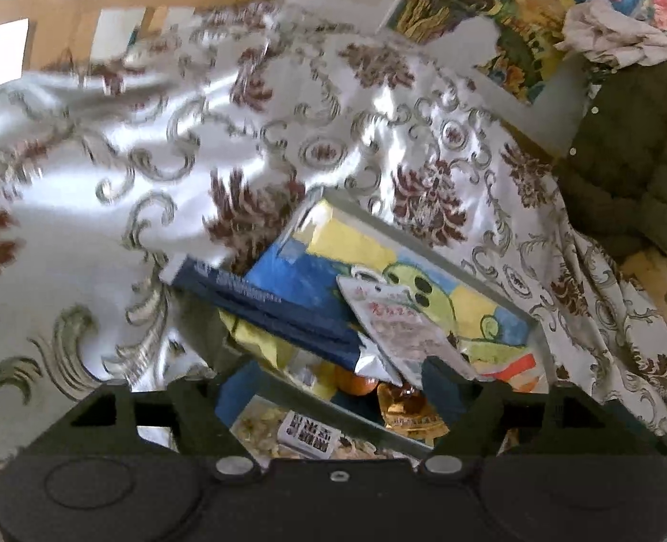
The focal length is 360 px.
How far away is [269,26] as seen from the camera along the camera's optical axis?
2.167ft

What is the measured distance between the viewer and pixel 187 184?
0.283 meters

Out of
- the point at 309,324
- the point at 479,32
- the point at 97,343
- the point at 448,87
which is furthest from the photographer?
the point at 479,32

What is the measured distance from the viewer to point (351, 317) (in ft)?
1.077

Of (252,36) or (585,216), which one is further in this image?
(585,216)

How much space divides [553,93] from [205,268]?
122.2cm

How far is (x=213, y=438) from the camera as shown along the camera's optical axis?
68 mm

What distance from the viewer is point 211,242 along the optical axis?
0.277 m

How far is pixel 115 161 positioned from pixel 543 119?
1234 mm

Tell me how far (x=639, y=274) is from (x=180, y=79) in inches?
37.15

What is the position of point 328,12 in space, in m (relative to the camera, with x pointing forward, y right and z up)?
(0.875, -0.019, 0.785)

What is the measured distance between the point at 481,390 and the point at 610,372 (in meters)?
0.516

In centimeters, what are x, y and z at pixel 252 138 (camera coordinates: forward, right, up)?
(43.5, -10.6, 17.2)

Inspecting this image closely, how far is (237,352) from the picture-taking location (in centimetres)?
20.6

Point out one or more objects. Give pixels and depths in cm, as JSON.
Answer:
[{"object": "table", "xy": [288, 139], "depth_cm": 48.4}, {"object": "box", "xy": [409, 272], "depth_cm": 42.2}, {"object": "navy packet", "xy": [269, 310], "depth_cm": 23.0}, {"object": "jacket", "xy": [637, 158], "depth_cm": 60.4}]

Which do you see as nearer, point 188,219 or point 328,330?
point 328,330

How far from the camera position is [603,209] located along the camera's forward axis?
691mm

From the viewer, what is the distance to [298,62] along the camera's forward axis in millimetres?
549
